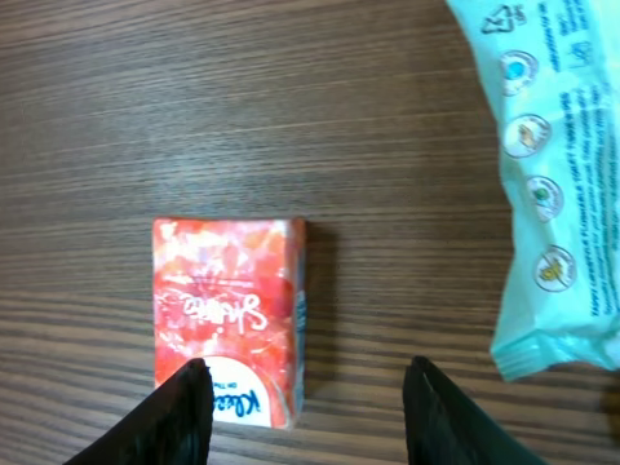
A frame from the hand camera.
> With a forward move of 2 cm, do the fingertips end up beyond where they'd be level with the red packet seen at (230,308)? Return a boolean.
false
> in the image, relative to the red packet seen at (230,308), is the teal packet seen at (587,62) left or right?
right
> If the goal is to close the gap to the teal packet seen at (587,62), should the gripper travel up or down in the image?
up
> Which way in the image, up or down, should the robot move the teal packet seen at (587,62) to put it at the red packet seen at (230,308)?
down
